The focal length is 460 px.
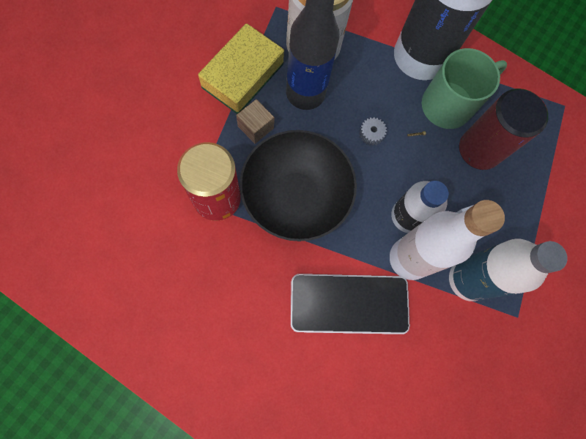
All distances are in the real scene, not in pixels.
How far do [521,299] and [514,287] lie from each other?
0.158 m

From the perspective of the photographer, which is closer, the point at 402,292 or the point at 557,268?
the point at 557,268

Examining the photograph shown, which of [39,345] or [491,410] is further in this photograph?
[39,345]

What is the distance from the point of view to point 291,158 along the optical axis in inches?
25.74

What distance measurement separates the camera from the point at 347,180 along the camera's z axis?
0.629 metres

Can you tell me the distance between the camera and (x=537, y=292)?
636 millimetres

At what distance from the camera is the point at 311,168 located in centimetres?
65.7

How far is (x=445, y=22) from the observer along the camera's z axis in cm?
58.2

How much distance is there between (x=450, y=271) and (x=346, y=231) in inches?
5.97

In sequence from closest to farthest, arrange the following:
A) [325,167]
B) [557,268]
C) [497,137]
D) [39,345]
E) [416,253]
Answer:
[557,268] → [416,253] → [497,137] → [325,167] → [39,345]

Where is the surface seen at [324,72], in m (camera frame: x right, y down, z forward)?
(0.040, -0.190, 0.595)

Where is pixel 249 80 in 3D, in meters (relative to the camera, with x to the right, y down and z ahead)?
(-0.061, -0.197, 0.651)

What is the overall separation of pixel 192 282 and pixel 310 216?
0.599ft

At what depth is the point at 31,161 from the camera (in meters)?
0.644

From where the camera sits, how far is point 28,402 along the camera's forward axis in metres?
1.214

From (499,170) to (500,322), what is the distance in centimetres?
21.9

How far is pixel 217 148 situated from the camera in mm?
533

